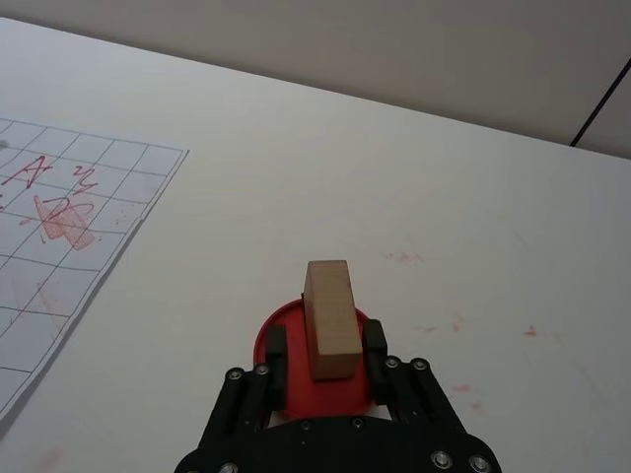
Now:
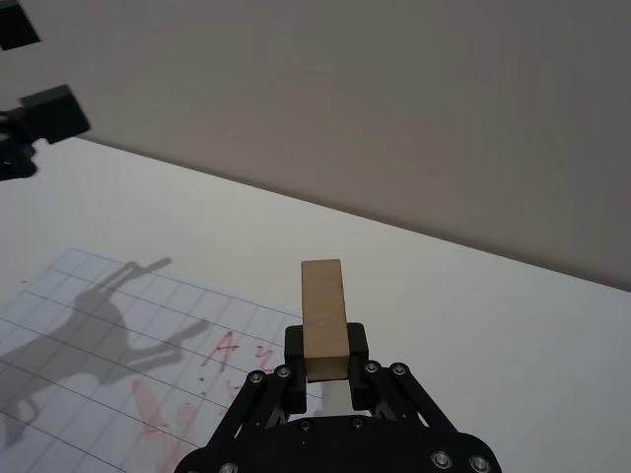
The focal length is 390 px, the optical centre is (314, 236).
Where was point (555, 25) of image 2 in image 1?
out of view
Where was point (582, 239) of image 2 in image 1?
[407, 67]
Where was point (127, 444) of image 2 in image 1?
out of view
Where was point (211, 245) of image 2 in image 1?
[25, 84]
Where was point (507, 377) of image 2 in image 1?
[336, 180]
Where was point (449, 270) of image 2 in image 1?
[290, 104]
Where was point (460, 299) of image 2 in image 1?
[299, 125]
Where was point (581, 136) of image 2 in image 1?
out of view
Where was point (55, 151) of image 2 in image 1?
out of view
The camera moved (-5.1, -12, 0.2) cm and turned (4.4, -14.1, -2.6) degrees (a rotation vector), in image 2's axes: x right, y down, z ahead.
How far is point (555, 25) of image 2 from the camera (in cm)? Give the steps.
Same point in image 1: out of view, so can't triangulate
Depth by eye ≈ 22.7 cm
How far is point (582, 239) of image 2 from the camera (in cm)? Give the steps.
Same point in image 1: (407, 67)
Lens distortion: small
Corrected for the turn = (407, 67) rotated by (-4.4, 14.1, 2.6) degrees = (520, 94)
Shift in y = 94 - 239 = -145 px
Pixels from centre = 94 - 236 = -142 px
Depth = (focal length × move down - pixels from centre × move ahead) / shift = (390 × (-12) - (-142) × 0.2) / (-145) = (-4680 - (-28.4)) / (-145) = -4651.6 / (-145) = 32.1 cm
